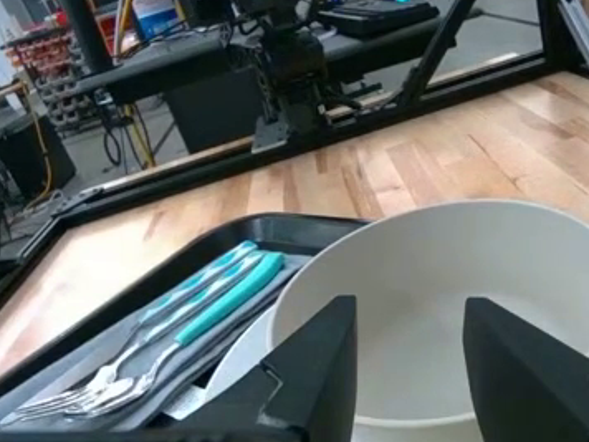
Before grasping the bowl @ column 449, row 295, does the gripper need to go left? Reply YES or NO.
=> NO
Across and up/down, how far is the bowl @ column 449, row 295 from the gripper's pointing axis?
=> 2 in to the right and 4 in down
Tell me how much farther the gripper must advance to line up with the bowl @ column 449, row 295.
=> around 8 in
